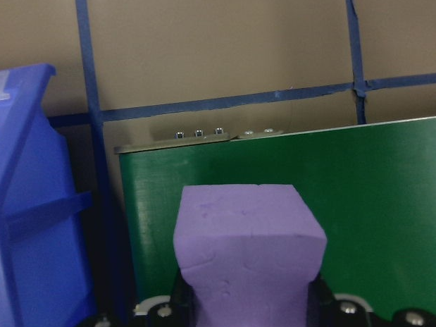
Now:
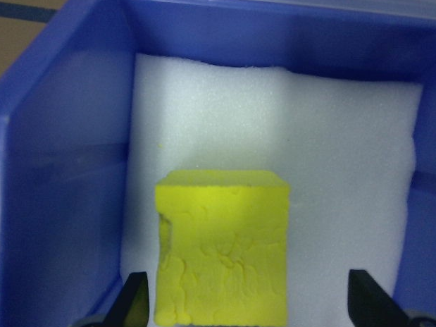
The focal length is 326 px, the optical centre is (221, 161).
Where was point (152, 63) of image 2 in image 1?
out of view
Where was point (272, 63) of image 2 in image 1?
out of view
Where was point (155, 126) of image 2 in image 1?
out of view
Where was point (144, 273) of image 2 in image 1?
on the gripper
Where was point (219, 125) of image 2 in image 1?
out of view
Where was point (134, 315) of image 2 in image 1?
on the gripper
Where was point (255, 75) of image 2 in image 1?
out of view
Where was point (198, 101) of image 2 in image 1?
out of view
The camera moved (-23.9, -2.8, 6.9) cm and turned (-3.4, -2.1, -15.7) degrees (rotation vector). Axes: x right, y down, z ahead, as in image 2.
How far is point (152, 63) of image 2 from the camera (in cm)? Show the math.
In image 1: out of view, so can't triangulate
Estimated depth ≈ 19.2 cm
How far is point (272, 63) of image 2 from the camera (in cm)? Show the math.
In image 1: out of view, so can't triangulate
Estimated depth ≈ 19.2 cm
